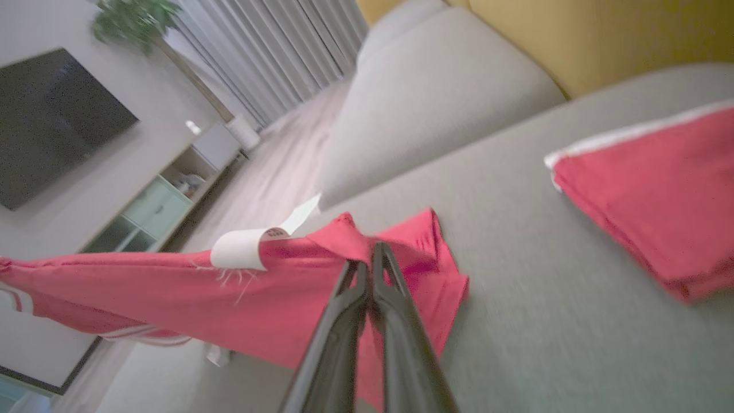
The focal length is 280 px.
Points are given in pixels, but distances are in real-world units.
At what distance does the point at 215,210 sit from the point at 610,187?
2.588 m

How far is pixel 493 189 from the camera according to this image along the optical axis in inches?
12.11

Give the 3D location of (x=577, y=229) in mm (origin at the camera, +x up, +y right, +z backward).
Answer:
(0, 171, -227)

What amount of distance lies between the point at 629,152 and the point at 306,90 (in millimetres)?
3785

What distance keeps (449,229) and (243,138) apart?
131.54 inches

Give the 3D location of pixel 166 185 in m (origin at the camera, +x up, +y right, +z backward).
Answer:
(0.334, -1.537, -2.121)

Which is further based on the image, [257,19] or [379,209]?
[257,19]

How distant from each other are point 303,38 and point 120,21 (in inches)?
65.88

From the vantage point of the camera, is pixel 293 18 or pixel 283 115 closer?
pixel 293 18

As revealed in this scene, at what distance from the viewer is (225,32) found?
311.3 centimetres

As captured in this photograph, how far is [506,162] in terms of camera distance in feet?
1.087

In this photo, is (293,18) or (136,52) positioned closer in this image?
(136,52)

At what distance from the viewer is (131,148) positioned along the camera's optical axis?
2.297 meters

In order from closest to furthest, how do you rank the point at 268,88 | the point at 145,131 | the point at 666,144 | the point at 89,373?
1. the point at 666,144
2. the point at 89,373
3. the point at 145,131
4. the point at 268,88

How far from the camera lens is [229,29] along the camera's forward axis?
3087 millimetres

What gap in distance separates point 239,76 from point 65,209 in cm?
241.2

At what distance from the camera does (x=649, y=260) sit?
6.54 inches

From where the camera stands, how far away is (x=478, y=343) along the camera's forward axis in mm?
210

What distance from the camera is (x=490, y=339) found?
0.682 feet

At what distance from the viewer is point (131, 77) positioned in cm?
246.8

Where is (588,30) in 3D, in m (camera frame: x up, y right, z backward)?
(0.287, 0.318, -0.390)

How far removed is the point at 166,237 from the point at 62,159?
0.832 meters

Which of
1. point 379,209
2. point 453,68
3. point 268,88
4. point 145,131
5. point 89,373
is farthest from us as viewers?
point 268,88
